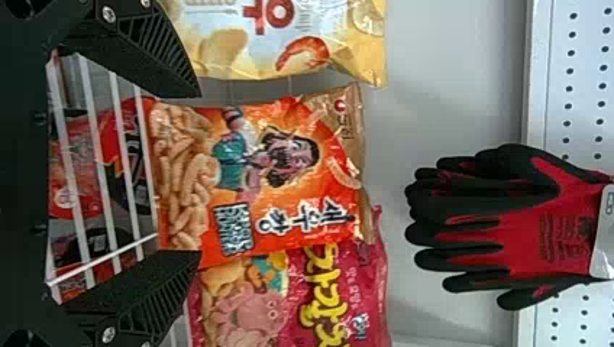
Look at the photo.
Query: Looking at the picture, what's the actual width of the orange snack bag located at (x=257, y=164)?
Result: Approximately 19.8 cm.
Query: Give me the depth of the orange snack bag located at (x=257, y=164).
Result: Around 30.0 cm.
